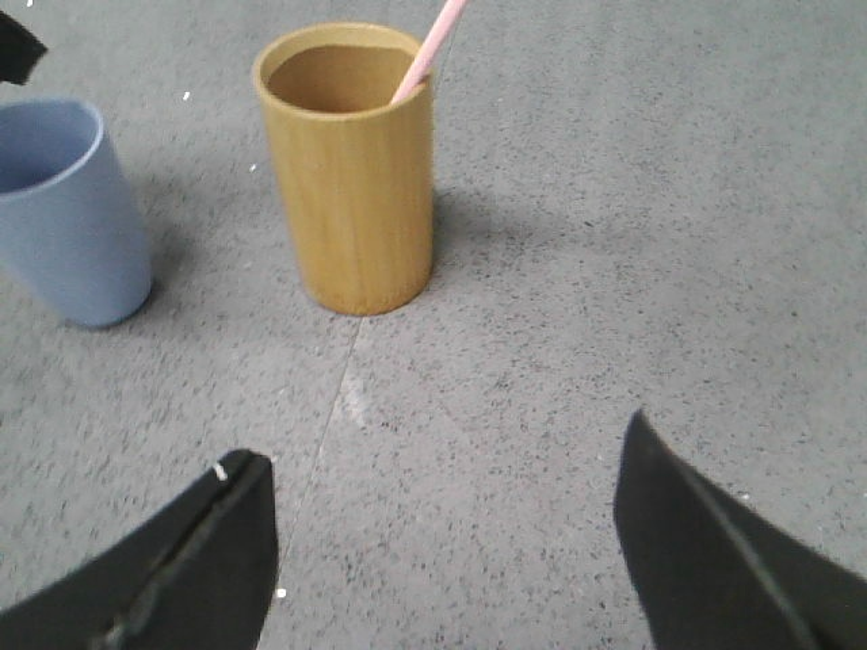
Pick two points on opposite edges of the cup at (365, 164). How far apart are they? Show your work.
Real size ≈ 7.5 cm
Edges: (279, 185), (431, 149)
Size in pixels = √((431 − 279)² + (185 − 149)²) = 156 px
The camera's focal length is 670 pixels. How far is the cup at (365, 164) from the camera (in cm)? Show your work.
Depth = focal length × real size ÷ size in pixels = 670 × 7.5 ÷ 156 = 32.2 cm
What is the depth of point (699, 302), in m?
0.378
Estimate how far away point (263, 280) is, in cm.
39.9
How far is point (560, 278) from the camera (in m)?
0.394
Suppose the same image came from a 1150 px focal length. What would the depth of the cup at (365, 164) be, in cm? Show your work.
Depth = focal length × real size ÷ size in pixels = 1150 × 7.5 ÷ 156 = 55.3 cm
